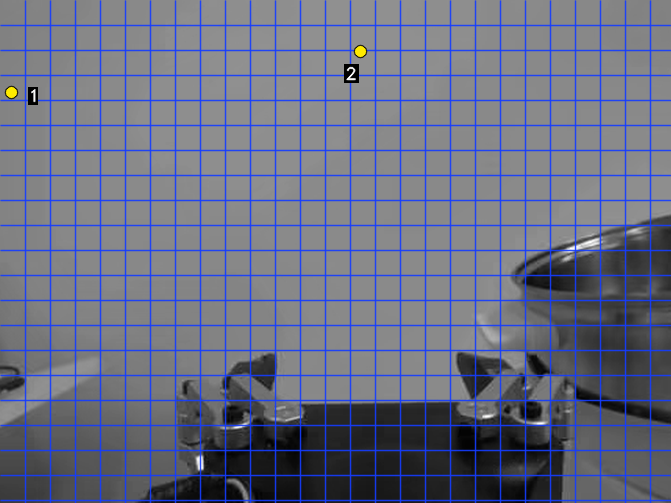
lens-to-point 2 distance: 62.3 centimetres
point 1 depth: 66.7 centimetres
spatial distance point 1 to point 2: 51.6 centimetres
